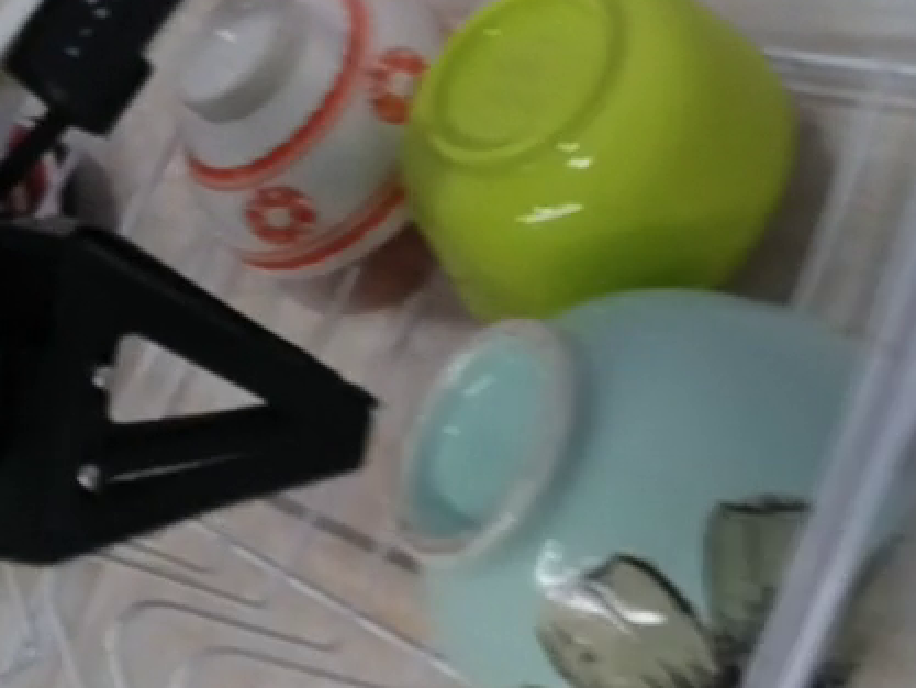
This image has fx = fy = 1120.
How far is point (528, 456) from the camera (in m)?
0.204
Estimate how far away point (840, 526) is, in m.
0.160
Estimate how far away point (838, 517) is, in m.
0.160
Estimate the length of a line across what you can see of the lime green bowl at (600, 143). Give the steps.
Real size: about 10.5 cm
Edges: (405, 169), (790, 102)
Size in pixels = sqrt((790 - 405)^2 + (169 - 102)^2) = 391 px
